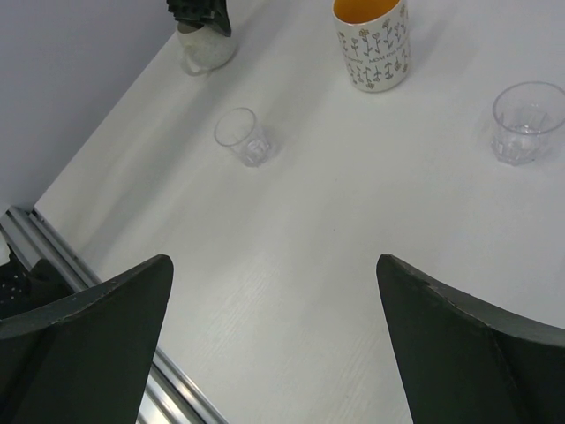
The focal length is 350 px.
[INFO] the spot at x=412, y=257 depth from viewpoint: 38.3 centimetres
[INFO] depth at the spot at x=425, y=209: 39.9 centimetres
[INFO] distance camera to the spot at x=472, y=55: 45.8 centimetres
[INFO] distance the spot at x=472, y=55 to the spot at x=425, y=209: 23.4 centimetres
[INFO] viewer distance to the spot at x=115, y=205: 60.3 centimetres
